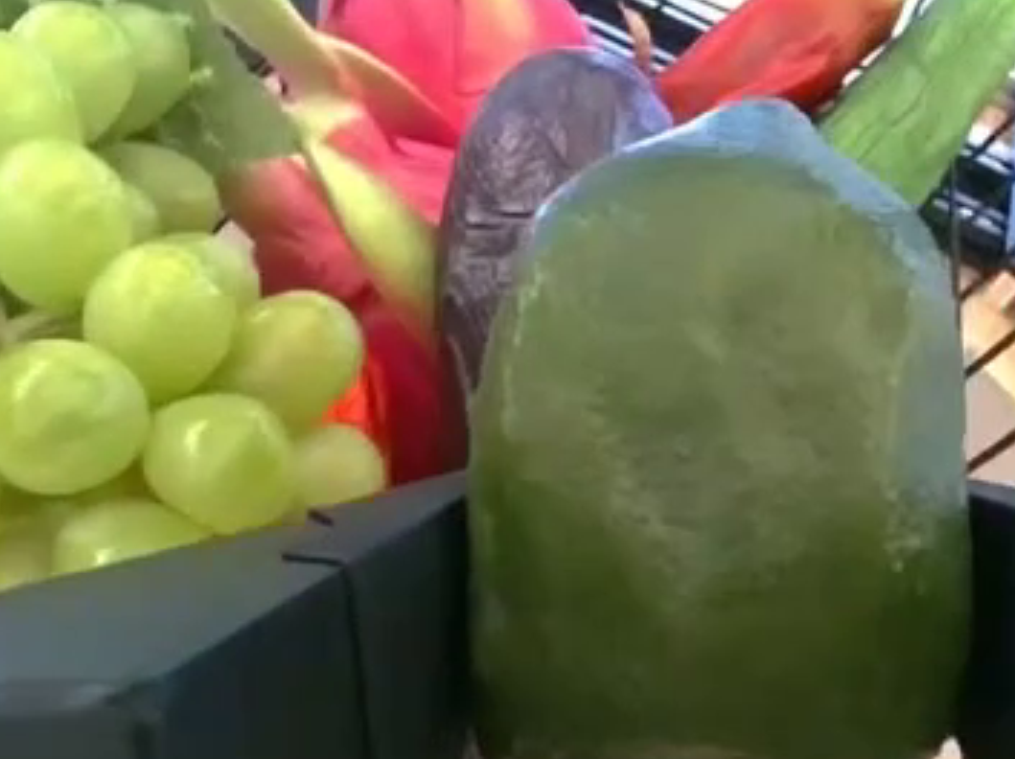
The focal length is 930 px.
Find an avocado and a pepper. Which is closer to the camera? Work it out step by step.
Avocado: pixel (723, 478), depth ≈ 7.9 cm
Pepper: pixel (786, 50), depth ≈ 25.2 cm
Compare the depths: 7.9 < 25.2
Answer: avocado
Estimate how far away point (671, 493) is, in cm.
7.9
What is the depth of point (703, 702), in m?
0.080
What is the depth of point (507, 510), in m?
0.083
